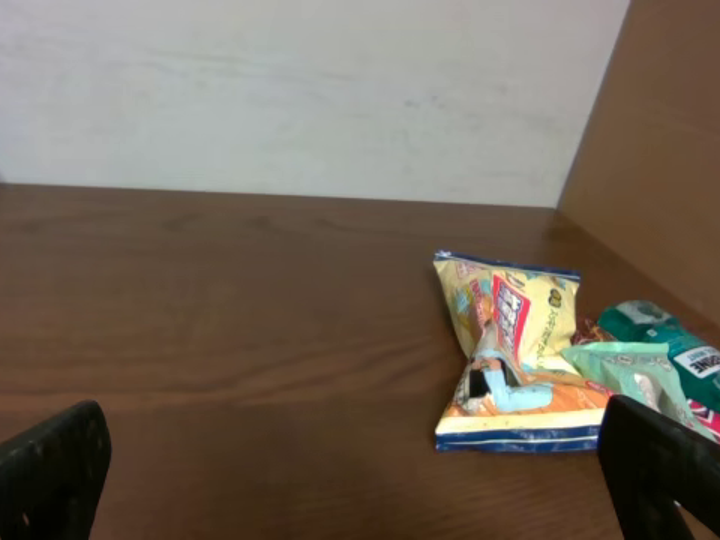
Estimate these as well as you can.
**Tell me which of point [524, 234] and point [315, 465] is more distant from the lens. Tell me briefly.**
Point [524, 234] sits farther back.

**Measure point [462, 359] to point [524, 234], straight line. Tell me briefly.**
0.299 m

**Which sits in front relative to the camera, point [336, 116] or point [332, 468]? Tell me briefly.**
The nearer one is point [332, 468].

